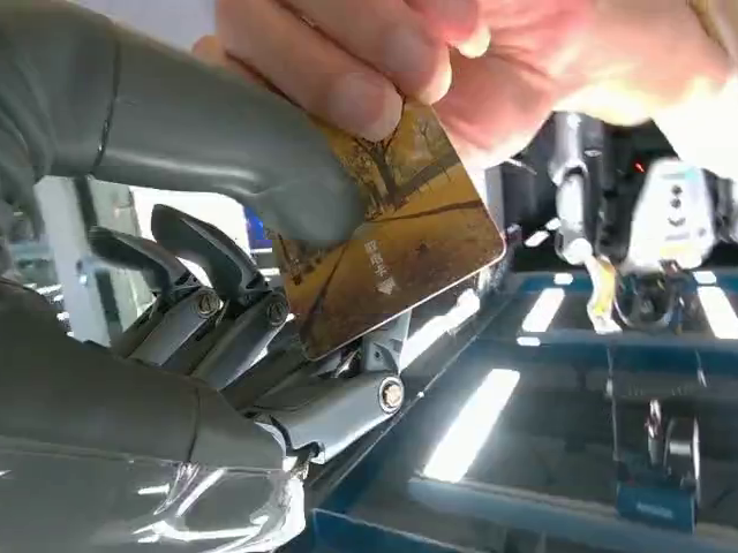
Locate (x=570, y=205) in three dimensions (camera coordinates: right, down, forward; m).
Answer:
(0.684, -0.242, 1.722)

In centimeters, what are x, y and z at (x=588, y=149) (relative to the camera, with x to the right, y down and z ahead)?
(75.0, -43.6, 172.7)

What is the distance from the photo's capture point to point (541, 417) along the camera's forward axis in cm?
338.8

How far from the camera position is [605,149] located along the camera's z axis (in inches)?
69.46

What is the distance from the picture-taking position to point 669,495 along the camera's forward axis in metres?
1.786

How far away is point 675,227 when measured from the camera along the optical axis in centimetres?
161.7

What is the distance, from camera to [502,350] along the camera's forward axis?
4230 millimetres

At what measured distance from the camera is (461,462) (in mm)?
2740

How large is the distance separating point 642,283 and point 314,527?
68.62 inches

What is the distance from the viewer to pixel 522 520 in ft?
7.358

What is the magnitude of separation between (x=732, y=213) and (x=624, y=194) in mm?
358

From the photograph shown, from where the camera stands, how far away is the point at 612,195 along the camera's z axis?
5.701 ft

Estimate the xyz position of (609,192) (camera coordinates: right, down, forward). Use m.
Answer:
(0.830, -0.289, 1.747)

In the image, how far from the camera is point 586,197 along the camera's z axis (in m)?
1.717
